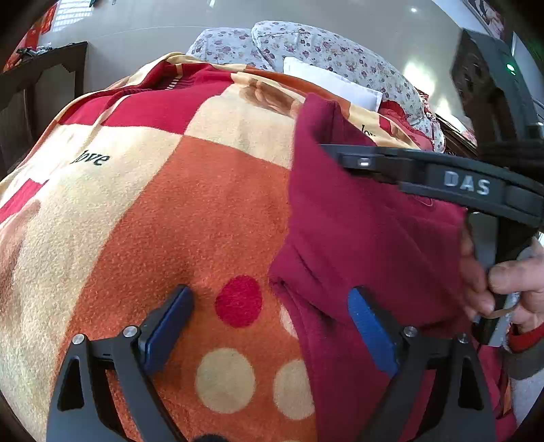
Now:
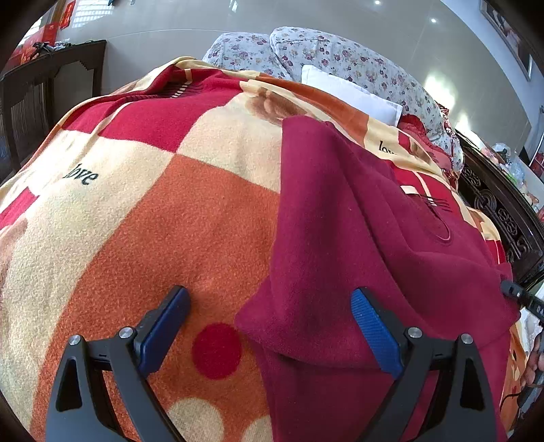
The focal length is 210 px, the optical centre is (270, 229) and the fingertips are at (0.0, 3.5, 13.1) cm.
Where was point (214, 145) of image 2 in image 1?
[219, 127]
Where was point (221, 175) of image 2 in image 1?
[228, 151]
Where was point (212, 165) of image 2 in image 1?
[219, 144]
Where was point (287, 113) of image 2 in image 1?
[277, 101]
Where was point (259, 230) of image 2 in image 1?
[266, 195]
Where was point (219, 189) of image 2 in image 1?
[227, 163]
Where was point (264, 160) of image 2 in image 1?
[264, 138]
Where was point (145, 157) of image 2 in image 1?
[154, 139]
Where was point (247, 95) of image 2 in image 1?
[239, 85]
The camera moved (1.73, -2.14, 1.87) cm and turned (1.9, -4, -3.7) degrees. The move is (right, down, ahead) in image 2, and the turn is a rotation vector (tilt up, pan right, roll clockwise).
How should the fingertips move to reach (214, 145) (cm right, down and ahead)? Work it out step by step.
Match in image 1: (219, 127)
Lens distortion: large, but it has little effect on this depth
Corrected for the turn = (219, 127) rotated by (-1.9, 4, 3.7) degrees = (241, 134)
Parallax in x = 241 - 214 = 27 px
Pixels from centre = 241 - 270 = -29 px
Depth = (focal length * move right - pixels from centre * move ahead) / parallax = (210 * 1.73 - (-29) * 1.87) / 27 = (363.3 - (-54.23)) / 27 = 417.53 / 27 = 15.5 cm
Right of the camera ≈ -4.5 cm
Down from the camera ≈ -6.7 cm
From the fingertips = (right, down, depth) - fingertips = (-4.5, -6.7, 15.5) - (0.0, 3.5, 13.1) = (-4.5, -10.2, 2.4) cm
Would the fingertips close on that exact spot? no
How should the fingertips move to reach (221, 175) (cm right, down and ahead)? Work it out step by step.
Match in image 1: (228, 151)
Lens distortion: small
Corrected for the turn = (228, 151) rotated by (-1.9, 4, 3.7) degrees = (248, 158)
Parallax in x = 248 - 221 = 27 px
Pixels from centre = 248 - 270 = -22 px
Depth = (focal length * move right - pixels from centre * move ahead) / parallax = (210 * 1.73 - (-22) * 1.87) / 27 = (363.3 - (-41.14)) / 27 = 404.44 / 27 = 15.0 cm
Right of the camera ≈ -3.7 cm
Down from the camera ≈ -4.0 cm
From the fingertips = (right, down, depth) - fingertips = (-3.7, -4.0, 15.0) - (0.0, 3.5, 13.1) = (-3.7, -7.5, 1.9) cm
Would the fingertips close on that exact spot? no
